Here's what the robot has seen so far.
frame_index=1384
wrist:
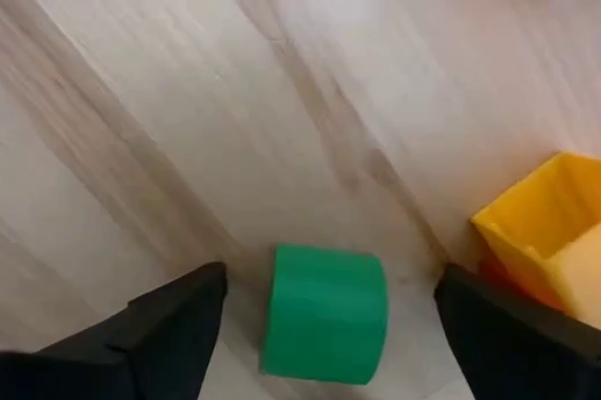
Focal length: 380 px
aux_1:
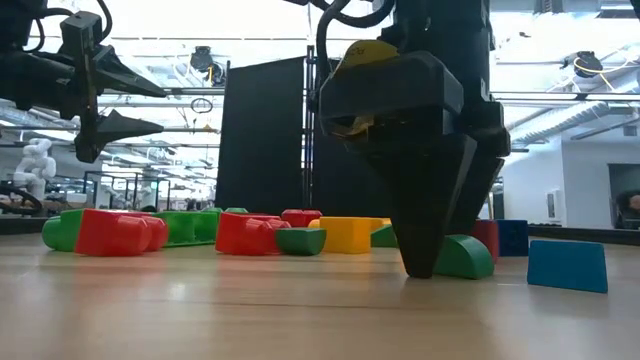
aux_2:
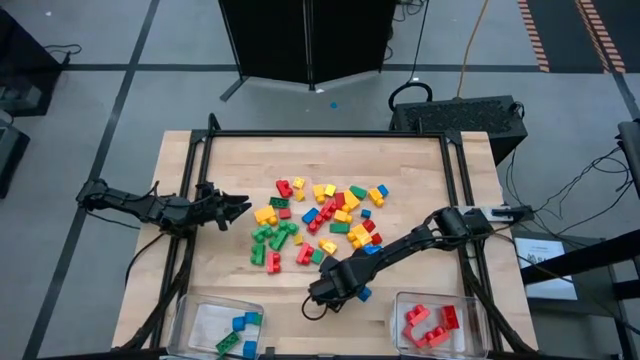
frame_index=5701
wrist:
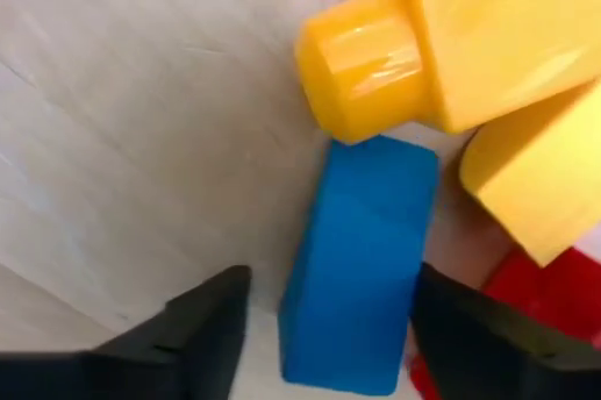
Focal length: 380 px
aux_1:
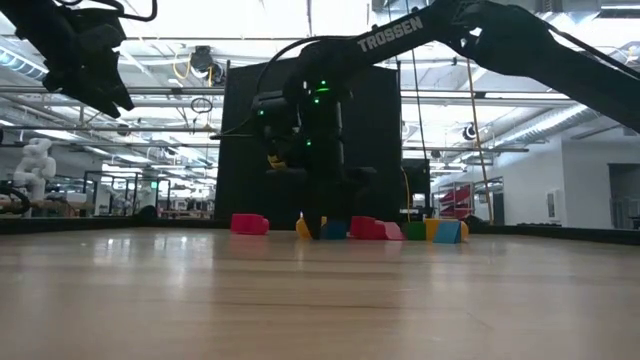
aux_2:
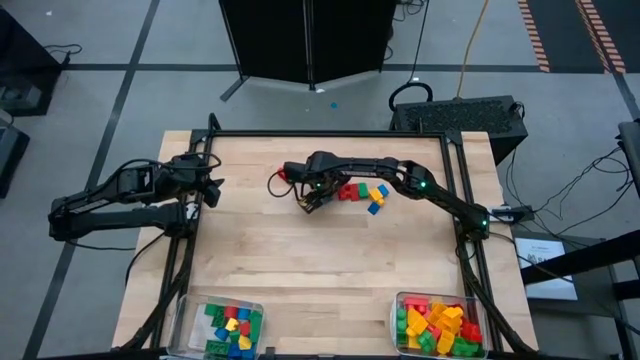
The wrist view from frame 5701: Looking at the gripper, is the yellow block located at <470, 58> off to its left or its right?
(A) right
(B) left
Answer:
A
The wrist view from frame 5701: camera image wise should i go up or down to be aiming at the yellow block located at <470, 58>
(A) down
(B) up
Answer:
B
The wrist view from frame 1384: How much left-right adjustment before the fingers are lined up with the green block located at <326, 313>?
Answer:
0.004 m left
